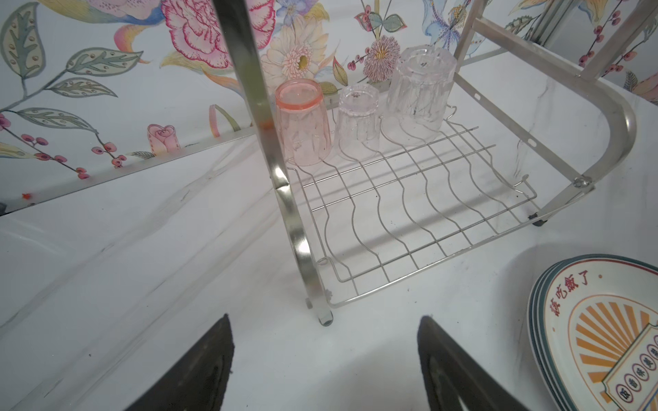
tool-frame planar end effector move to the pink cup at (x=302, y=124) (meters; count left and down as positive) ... 0.023, -0.042
